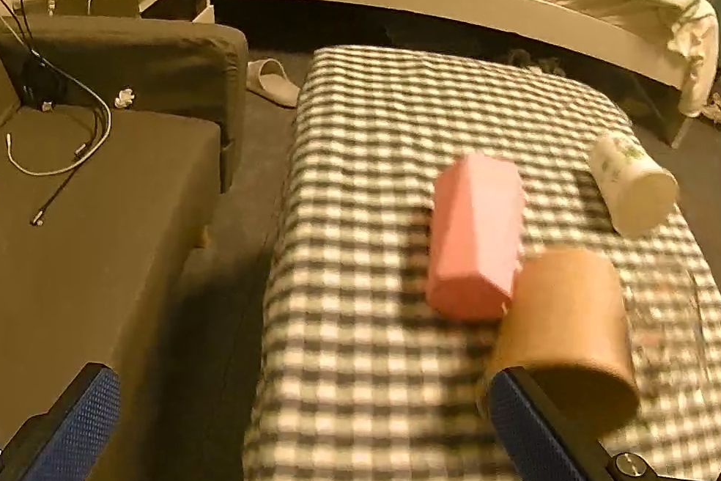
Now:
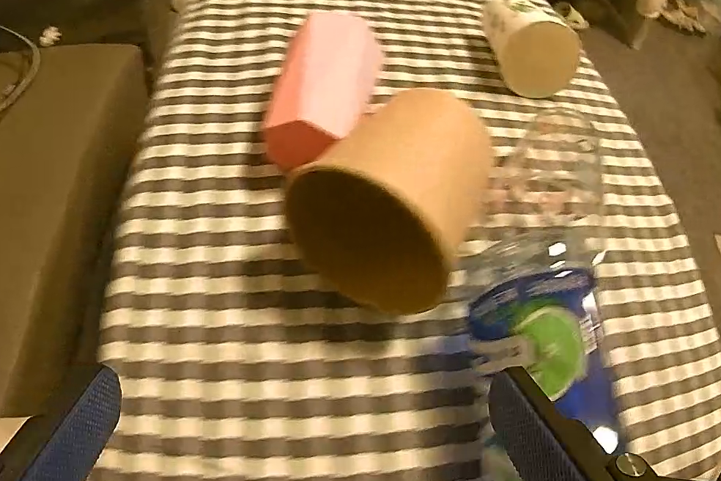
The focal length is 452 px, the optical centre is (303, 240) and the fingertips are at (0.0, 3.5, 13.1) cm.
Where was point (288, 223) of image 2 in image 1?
[450, 371]
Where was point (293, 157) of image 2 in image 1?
[468, 309]
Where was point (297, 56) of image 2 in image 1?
[460, 203]
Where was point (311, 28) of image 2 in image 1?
[469, 175]
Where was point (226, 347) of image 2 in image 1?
out of view
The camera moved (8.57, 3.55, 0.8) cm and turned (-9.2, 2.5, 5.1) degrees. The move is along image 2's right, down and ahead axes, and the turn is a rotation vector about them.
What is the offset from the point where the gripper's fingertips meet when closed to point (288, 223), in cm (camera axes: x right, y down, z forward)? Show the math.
In image 1: (450, 371)
Lens distortion: too large to triangulate
Depth by eye ≈ 21.1 cm
Right of the camera = (x − centre x) × depth ÷ focal length = (288 − 303) × 21.1 ÷ 452 = -0.7 cm
Down from the camera = (y − centre y) × depth ÷ focal length = (223 − 240) × 21.1 ÷ 452 = -0.8 cm
Offset = (right, down, depth) − fingertips = (-0.7, -0.8, 21.1) − (0.0, 3.5, 13.1) = (-0.7, -4.3, 8.0) cm
Between the fingers? no
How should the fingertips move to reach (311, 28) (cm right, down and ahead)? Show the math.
In image 1: (469, 175)
Lens distortion: too large to triangulate
Depth by eye ≈ 26.0 cm
Right of the camera ≈ 0.5 cm
Down from the camera ≈ -13.2 cm
Offset = (right, down, depth) − fingertips = (0.5, -13.2, 26.0) − (0.0, 3.5, 13.1) = (0.5, -16.7, 12.9) cm
Between the fingers? no
